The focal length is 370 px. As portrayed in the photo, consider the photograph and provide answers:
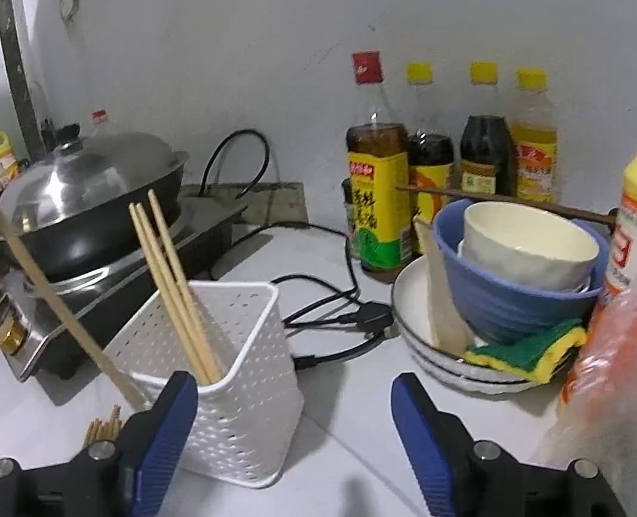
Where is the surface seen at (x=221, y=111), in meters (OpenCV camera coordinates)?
(-0.164, -0.259, 0.588)

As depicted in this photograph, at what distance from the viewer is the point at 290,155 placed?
1.873 ft

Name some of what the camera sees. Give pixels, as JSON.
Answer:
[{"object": "white perforated holder", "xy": [226, 358]}]

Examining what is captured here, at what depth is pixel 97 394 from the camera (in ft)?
1.056

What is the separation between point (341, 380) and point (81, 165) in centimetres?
38.2

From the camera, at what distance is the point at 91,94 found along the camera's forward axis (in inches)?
29.11

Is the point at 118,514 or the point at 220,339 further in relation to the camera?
the point at 220,339

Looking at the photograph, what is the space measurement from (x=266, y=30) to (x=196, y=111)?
0.218m

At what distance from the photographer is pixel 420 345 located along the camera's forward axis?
267mm

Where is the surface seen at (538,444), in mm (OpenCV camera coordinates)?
(171, 137, 216)

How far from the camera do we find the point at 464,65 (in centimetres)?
37.7

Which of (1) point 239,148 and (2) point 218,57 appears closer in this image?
(2) point 218,57

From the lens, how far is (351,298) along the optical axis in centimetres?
41.2

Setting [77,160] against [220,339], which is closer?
[220,339]

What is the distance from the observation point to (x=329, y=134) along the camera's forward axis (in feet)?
1.703

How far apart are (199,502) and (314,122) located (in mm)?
496

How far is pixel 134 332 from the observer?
23.1 cm

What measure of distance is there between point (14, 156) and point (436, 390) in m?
1.226
